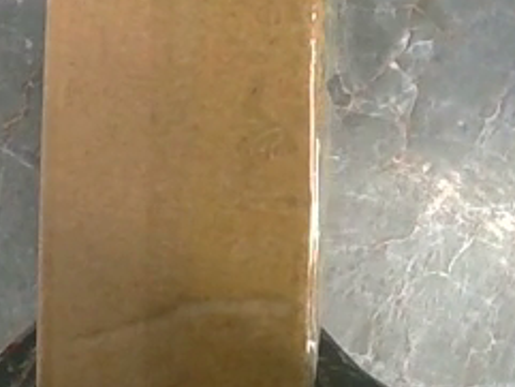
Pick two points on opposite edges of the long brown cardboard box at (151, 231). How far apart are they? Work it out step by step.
Physical size ≈ 3.2 cm
Edges: (41, 227), (314, 238)
Apparent size = √((314 - 41)² + (238 - 227)²) = 273 px
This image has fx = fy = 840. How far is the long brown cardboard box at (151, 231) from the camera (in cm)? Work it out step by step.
Distance = focal length · physical size / apparent size = 840 · 3.2 / 273 = 9.8 cm
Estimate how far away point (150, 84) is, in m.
0.096
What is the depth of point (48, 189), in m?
0.099
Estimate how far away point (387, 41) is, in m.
0.228
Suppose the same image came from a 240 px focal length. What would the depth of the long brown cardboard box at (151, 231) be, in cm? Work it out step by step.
Distance = focal length · physical size / apparent size = 240 · 3.2 / 273 = 2.8 cm
